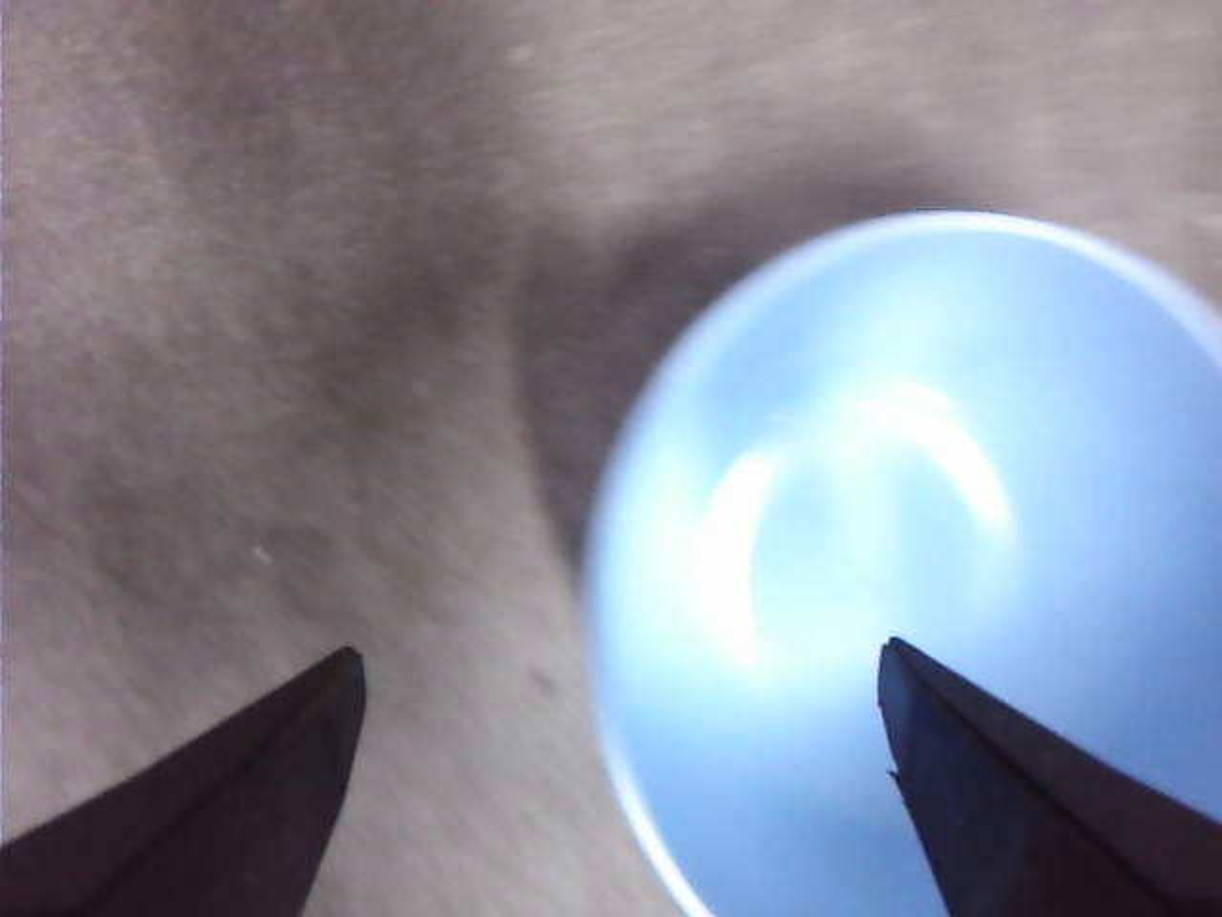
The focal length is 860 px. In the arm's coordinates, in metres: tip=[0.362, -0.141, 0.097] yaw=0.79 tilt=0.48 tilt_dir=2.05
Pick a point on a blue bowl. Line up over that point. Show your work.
Blue bowl: pixel (936, 434)
Spot straight below the gripper: (613, 652)
Offset right in the image ~ 0.077 m
Offset up in the image ~ 0.041 m
Image right, in the arm's axes = (cos(yaw), sin(yaw)) = (cos(0.79), sin(0.79)) = (0.704, 0.710)
Image up, in the arm's axes = (-sin(yaw), cos(yaw)) = (-0.710, 0.704)
Move = offset right * image right + offset up * image up = 0.077 * (0.704, 0.710) + 0.041 * (-0.710, 0.704) = (0.025, 0.084) m
New position = tip + move = (0.362, -0.141) + (0.025, 0.084) = (0.387, -0.057) m
Length of the move = sqrt(0.025**2 + 0.084**2) = 0.088 m
Lined up before moving (within 0.02 m)? 0.088 >= 0.02, so no
